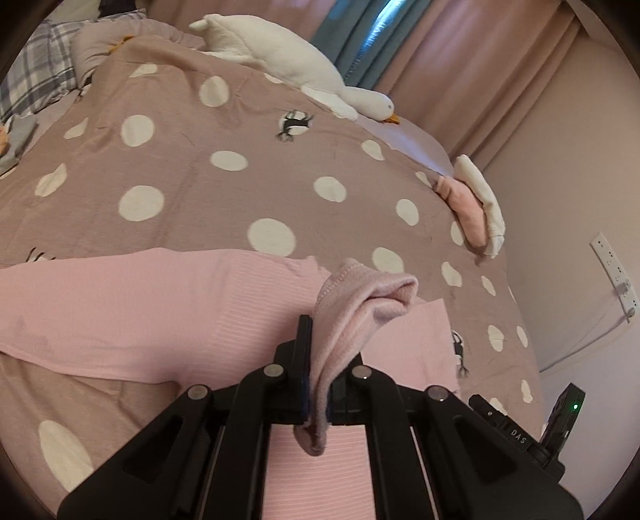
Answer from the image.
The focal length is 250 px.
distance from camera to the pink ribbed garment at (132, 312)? The pink ribbed garment at (132, 312) sits about 18.1 cm away.
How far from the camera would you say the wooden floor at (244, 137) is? I don't see the wooden floor anywhere in the frame.
